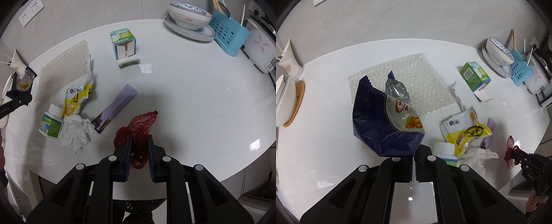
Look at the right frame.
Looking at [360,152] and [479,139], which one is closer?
[360,152]

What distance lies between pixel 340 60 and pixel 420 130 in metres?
0.359

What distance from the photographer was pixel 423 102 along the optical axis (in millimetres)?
227

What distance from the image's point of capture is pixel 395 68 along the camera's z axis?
25.7 centimetres

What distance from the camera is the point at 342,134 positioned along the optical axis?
0.181 metres

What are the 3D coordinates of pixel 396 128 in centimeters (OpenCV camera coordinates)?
(-1.3, 1.1, 8.0)

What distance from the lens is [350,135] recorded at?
7.21 inches

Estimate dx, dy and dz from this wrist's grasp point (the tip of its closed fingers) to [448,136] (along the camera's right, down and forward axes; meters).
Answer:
(0.068, 0.009, 0.060)

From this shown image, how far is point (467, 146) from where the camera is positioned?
185 millimetres

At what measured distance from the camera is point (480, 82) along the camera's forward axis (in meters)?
0.222

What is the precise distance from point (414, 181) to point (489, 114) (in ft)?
0.817

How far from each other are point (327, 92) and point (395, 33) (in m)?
0.292

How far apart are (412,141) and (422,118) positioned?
134 mm

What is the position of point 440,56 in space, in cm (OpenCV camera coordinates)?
(8.9, -18.3, 29.8)

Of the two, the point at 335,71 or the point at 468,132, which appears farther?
the point at 335,71

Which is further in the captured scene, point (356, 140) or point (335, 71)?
point (335, 71)

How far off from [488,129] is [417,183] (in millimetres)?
169

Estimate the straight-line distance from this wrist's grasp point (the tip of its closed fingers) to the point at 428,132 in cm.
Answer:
7.8

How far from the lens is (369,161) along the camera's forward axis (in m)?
0.170

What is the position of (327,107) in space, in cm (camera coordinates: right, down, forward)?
(-20.9, -1.5, 19.9)

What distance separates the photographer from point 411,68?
261mm

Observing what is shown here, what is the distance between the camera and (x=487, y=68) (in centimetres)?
31.7

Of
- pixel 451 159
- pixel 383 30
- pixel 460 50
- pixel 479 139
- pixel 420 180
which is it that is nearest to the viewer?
pixel 420 180

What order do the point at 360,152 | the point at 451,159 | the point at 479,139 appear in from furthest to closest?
the point at 479,139 → the point at 360,152 → the point at 451,159

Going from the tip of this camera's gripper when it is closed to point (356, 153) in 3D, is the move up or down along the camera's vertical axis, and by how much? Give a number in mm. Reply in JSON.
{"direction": "down", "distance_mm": 41}

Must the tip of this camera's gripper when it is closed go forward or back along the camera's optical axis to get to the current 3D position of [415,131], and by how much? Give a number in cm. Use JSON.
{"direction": "back", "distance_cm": 4.6}

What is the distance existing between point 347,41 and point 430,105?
37.1cm
